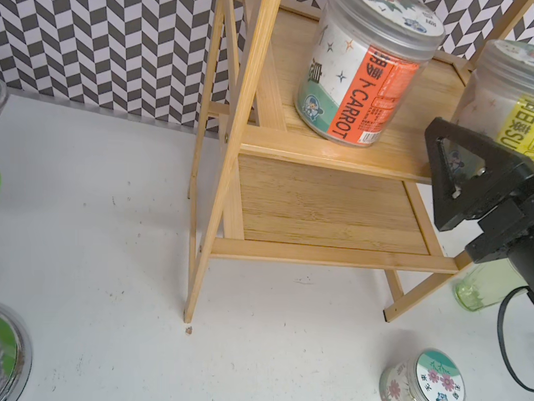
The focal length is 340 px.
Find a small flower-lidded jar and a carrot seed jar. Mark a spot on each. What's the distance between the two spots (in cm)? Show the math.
Small flower-lidded jar: pixel (422, 385), depth ~ 44.5 cm
Carrot seed jar: pixel (360, 60), depth ~ 22.7 cm
Difference in the image plane ~ 32.2 cm
Depth difference = 44.5 - 22.7 = 21.8 cm
Total distance = sqrt(difference in the image plane**2 + depth difference**2) = sqrt(32.2**2 + 21.8**2) = 38.9 cm
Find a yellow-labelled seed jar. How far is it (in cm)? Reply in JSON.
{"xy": [529, 114], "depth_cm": 24.0}
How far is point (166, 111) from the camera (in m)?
0.64
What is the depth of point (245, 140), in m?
0.24
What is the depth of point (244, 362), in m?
0.47
